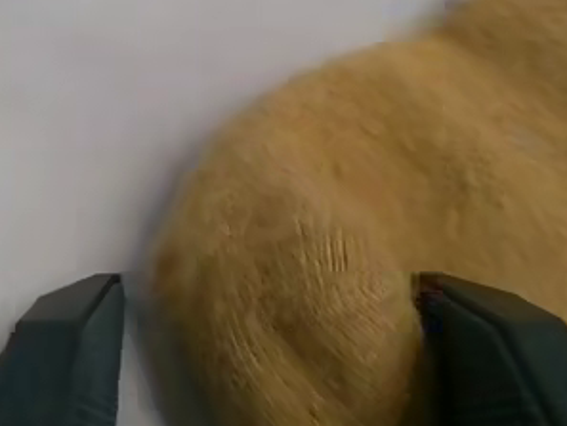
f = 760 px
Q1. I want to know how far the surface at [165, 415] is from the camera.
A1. around 0.093 metres

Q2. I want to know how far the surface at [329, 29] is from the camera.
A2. around 0.125 metres

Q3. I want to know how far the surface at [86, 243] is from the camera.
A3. around 0.096 metres

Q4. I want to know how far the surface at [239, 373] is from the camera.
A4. around 0.089 metres

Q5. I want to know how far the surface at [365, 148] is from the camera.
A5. around 0.118 metres

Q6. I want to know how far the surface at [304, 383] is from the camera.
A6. around 0.087 metres

